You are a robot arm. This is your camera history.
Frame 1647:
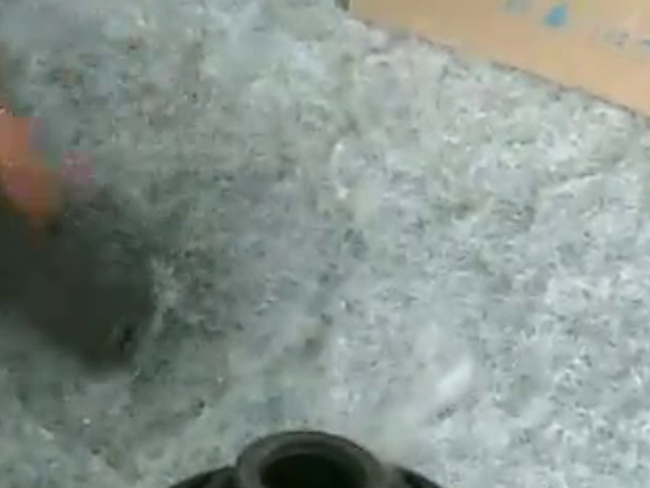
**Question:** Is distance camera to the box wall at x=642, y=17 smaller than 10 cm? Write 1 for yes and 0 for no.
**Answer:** 0

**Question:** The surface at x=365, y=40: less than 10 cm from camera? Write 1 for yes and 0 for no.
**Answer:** 0

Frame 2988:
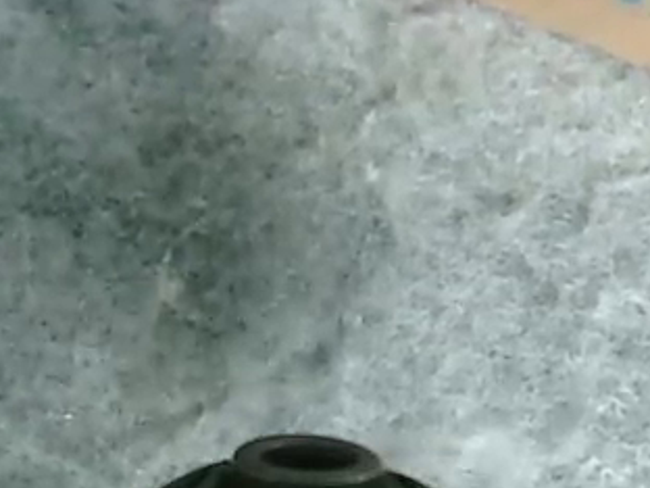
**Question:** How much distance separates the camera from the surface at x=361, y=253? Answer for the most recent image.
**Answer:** Looks like 18.6 cm.

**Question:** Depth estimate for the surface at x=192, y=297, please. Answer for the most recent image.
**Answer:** 18.3 cm, roughly.

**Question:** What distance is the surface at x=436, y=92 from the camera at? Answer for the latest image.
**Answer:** It's roughly 19.4 cm from the lens.

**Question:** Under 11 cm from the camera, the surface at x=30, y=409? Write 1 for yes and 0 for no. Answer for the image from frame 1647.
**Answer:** 0

